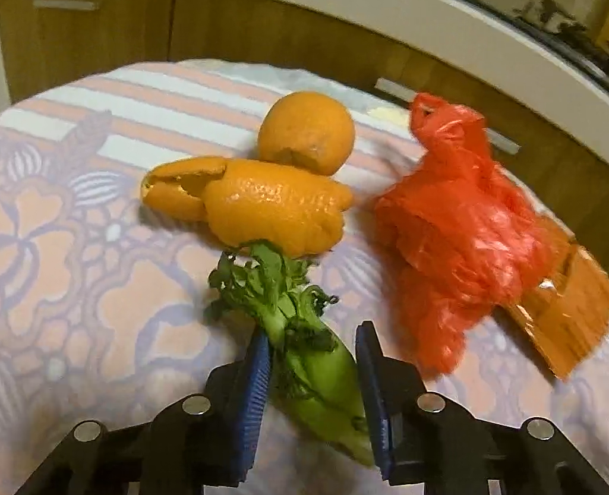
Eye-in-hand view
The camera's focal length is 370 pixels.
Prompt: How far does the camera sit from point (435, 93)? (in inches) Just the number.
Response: 11.3

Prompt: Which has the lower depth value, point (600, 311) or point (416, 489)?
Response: point (416, 489)

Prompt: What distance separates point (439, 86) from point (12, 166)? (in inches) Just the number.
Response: 12.7

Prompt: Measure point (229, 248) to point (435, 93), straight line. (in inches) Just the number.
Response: 9.3

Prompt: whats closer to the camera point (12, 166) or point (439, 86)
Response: point (12, 166)

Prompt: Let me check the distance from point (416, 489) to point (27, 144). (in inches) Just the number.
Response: 10.4

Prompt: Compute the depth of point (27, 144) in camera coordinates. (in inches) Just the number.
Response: 6.5

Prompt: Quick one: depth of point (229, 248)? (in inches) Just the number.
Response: 6.4

